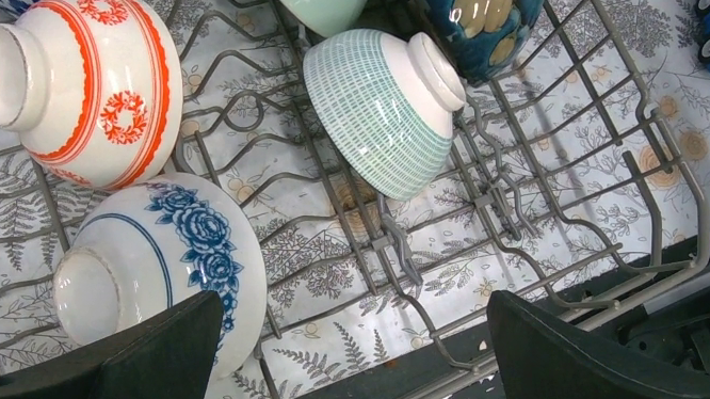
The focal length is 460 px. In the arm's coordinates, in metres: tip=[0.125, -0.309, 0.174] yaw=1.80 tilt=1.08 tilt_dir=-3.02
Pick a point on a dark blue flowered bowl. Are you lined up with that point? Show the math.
Dark blue flowered bowl: at (482, 9)
Going straight down, the gripper lands at: (316, 311)
Gap right in the picture: about 0.083 m
Gap up in the picture: about 0.166 m
Picture right, in the arm's axes = (cos(yaw), sin(yaw)) = (cos(1.80), sin(1.80)) = (-0.227, 0.974)
Picture up, in the arm's axes = (-sin(yaw), cos(yaw)) = (-0.974, -0.227)
Move = gap right * picture right + gap up * picture up = 0.083 * (-0.227, 0.974) + 0.166 * (-0.974, -0.227) = (-0.181, 0.043) m
Target = tip + move = (0.125, -0.309) + (-0.181, 0.043) = (-0.056, -0.266) m
Distance to move = sqrt((-0.181)^2 + 0.043^2) = 0.186 m
Lined up (within 0.02 m)? 0.186 >= 0.02, so no
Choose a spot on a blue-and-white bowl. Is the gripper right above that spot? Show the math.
Blue-and-white bowl: at (164, 245)
Going straight down, the gripper lands at: (316, 311)
Gap right in the picture: about -0.076 m
Gap up in the picture: about 0.026 m
Picture right, in the arm's axes = (cos(yaw), sin(yaw)) = (cos(1.80), sin(1.80)) = (-0.227, 0.974)
Picture up, in the arm's axes = (-sin(yaw), cos(yaw)) = (-0.974, -0.227)
Move = gap right * picture right + gap up * picture up = -0.076 * (-0.227, 0.974) + 0.026 * (-0.974, -0.227) = (-0.008, -0.080) m
Target = tip + move = (0.125, -0.309) + (-0.008, -0.080) = (0.117, -0.389) m
Distance to move = sqrt((-0.008)^2 + (-0.080)^2) = 0.080 m
Lined up (within 0.02 m)? 0.080 >= 0.02, so no
